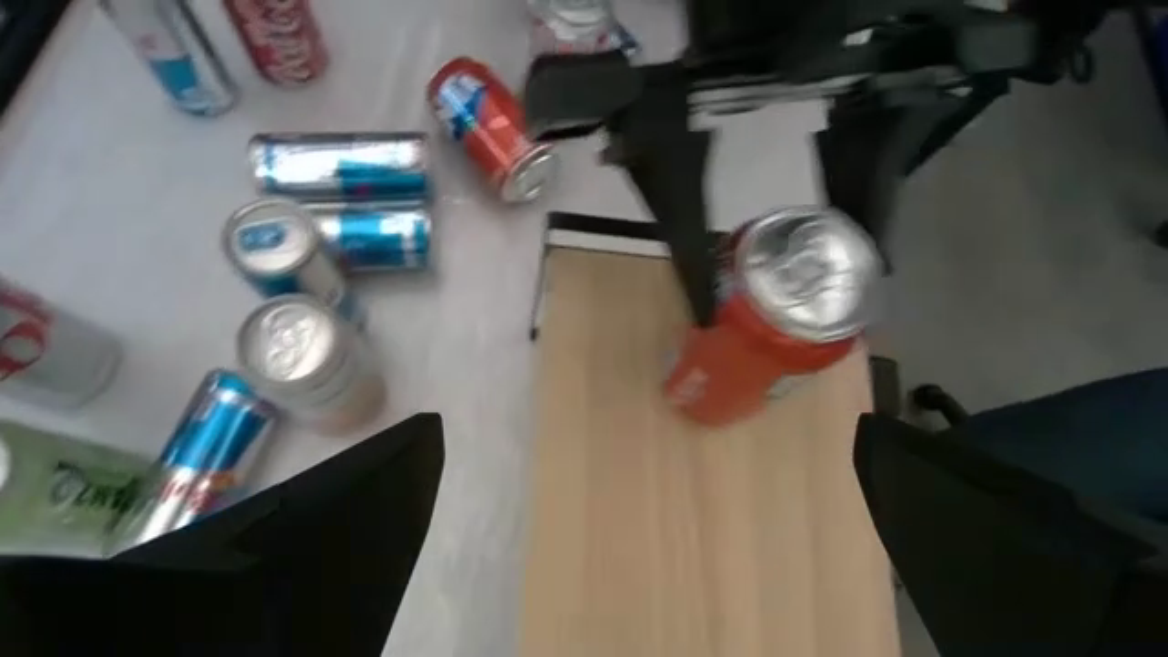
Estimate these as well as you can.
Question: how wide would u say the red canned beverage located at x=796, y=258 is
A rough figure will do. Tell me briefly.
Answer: About 5 centimetres.

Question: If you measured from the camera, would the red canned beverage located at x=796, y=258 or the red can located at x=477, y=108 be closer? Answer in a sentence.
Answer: The red canned beverage is in front.

